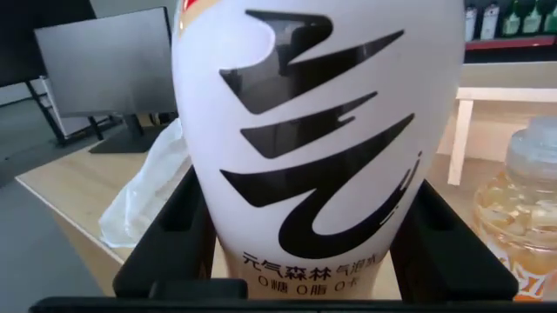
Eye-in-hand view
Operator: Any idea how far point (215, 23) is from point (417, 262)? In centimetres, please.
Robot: 8.0 cm
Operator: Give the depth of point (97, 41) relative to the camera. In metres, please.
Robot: 0.921 m
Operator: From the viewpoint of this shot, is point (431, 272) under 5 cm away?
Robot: no
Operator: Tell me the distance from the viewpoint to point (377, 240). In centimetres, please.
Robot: 7.8 cm
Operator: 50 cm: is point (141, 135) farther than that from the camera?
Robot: yes
